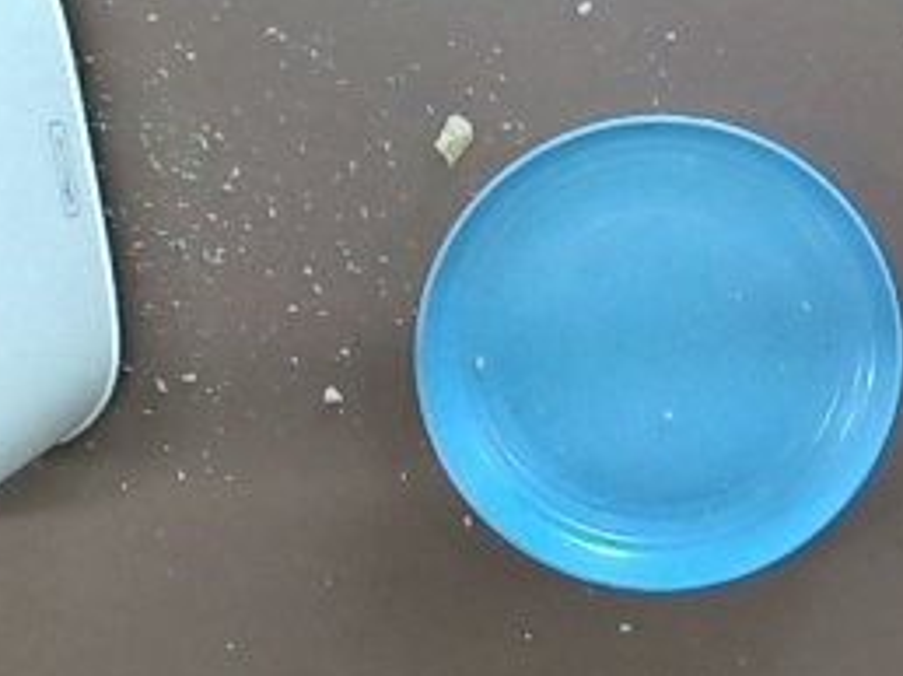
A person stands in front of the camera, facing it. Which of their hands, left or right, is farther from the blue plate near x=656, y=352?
Right
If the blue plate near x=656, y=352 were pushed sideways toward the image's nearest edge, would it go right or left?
Right
